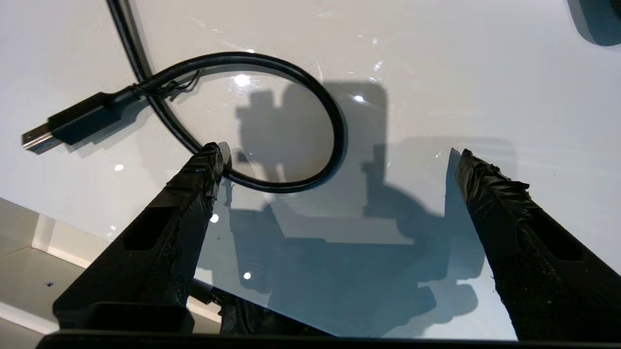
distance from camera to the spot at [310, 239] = 0.14 m.
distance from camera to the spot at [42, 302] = 0.24 m.
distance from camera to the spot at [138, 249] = 0.08 m.
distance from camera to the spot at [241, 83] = 0.13 m.
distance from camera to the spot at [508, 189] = 0.10 m.
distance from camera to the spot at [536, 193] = 0.13 m.
